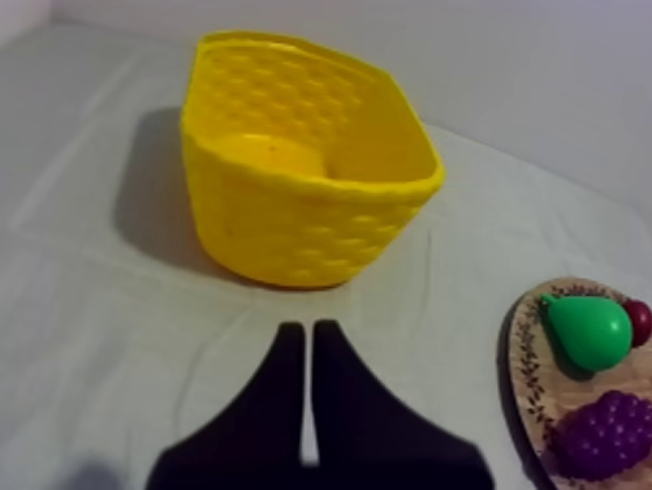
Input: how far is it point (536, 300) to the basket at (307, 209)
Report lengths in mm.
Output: 272 mm
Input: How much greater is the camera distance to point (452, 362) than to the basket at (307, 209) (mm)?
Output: 68 mm
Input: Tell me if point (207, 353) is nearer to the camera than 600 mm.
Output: yes
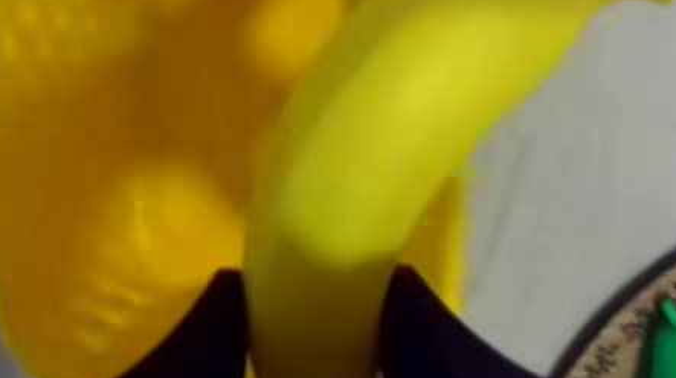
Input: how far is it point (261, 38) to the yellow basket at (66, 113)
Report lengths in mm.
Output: 107 mm
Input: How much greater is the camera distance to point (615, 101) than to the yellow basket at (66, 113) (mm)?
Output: 58 mm
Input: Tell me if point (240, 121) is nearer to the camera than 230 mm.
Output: no
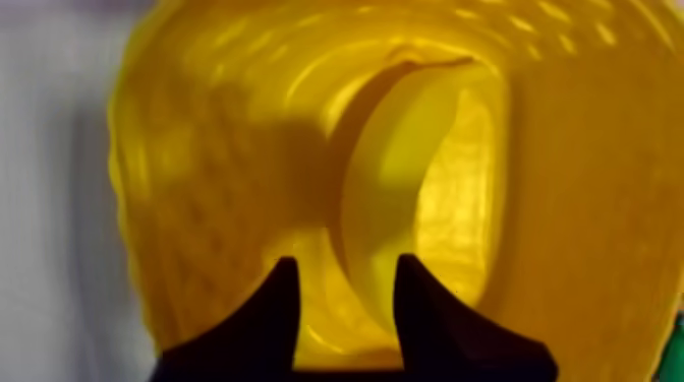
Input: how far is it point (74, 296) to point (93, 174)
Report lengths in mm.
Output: 93 mm
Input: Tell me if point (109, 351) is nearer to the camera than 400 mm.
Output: yes
